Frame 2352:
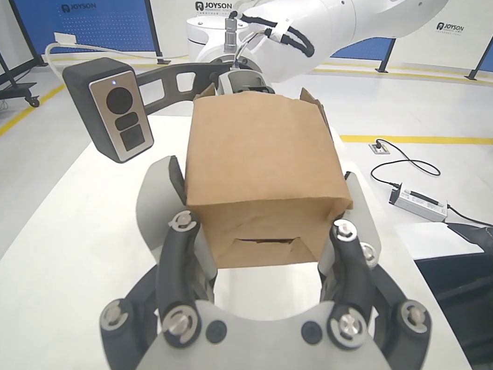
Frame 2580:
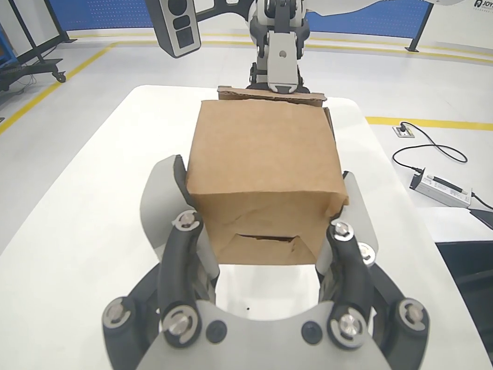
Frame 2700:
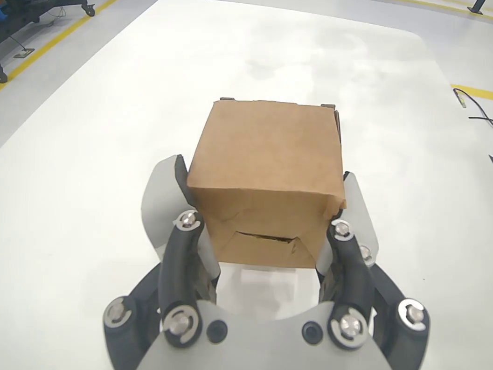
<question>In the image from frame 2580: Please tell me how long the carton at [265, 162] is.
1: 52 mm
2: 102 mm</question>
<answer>2</answer>
